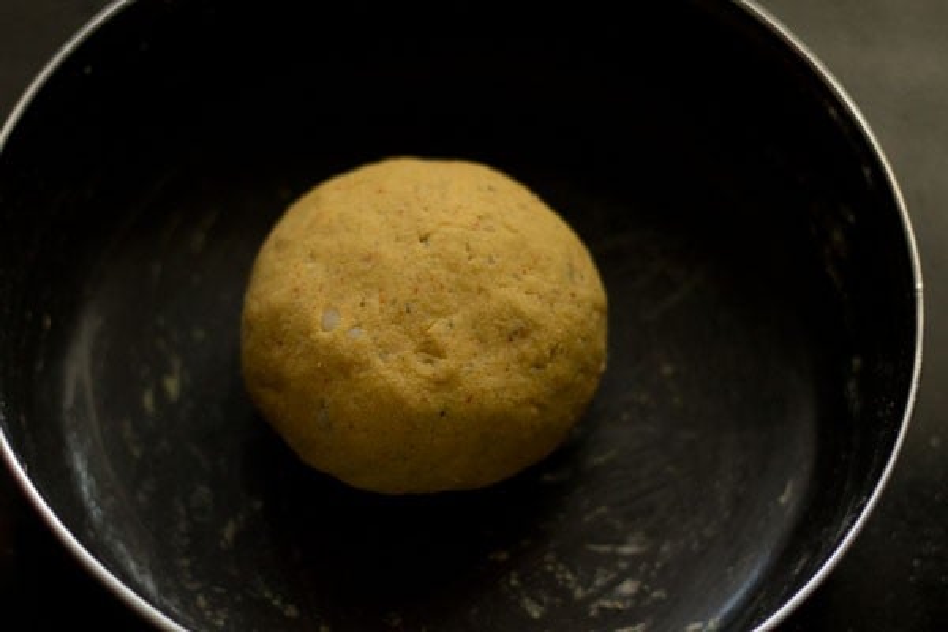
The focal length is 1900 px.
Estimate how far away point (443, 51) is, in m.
0.69
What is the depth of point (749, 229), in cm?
67.6
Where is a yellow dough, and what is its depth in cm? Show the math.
Position in the image: (422, 326)
Edge pixels: (242, 326), (605, 326)
Size in the image = 605 - 242 = 363 px
Physical size ≈ 11.5 cm
Distance = focal length · physical size / size in the image = 1900 · 11.5 / 363 = 60.2 cm
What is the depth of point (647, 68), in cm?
67.7
